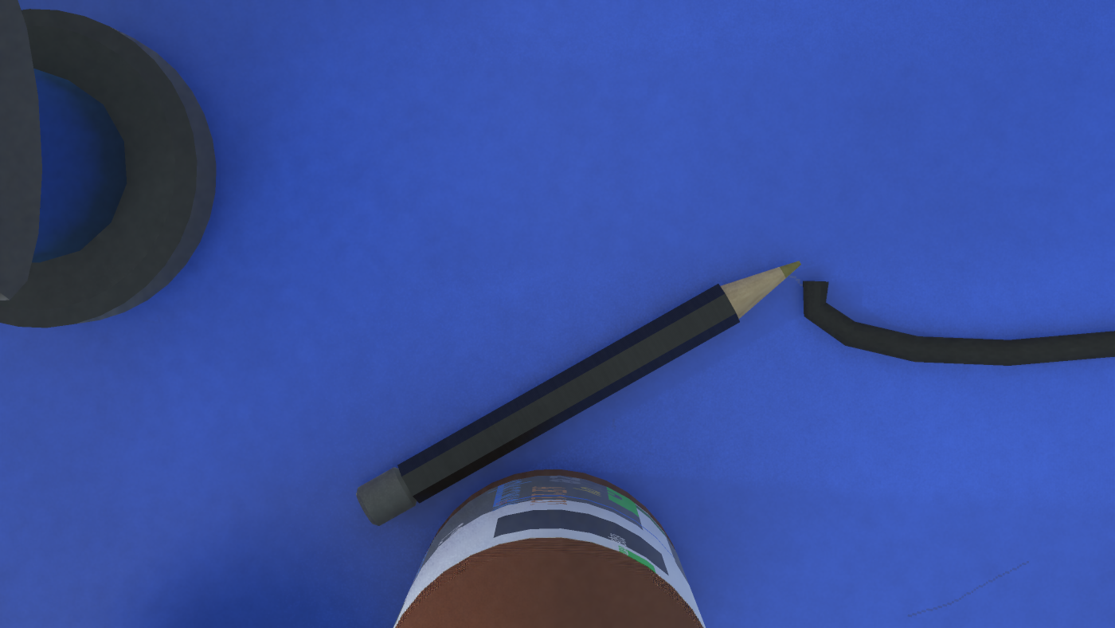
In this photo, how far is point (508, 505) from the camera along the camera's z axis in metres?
0.448

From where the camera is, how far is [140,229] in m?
0.475

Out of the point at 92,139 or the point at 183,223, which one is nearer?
the point at 92,139

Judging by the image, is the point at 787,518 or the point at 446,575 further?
the point at 787,518

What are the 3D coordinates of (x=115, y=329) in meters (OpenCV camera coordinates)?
(-0.103, 0.004, 0.510)

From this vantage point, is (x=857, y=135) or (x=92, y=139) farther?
(x=857, y=135)

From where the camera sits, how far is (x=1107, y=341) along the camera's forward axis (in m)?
0.504

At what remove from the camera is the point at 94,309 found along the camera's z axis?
0.477 meters

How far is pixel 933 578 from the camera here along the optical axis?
0.512 meters

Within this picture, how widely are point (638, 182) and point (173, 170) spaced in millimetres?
108

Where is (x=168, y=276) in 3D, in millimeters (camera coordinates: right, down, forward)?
(-88, -8, 497)

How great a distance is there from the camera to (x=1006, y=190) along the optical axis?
50.9cm

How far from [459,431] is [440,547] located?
0.218ft

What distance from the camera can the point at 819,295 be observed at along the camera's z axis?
504mm

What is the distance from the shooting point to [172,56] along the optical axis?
0.508m

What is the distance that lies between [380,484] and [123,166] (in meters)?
0.093

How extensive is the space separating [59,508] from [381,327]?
0.283ft
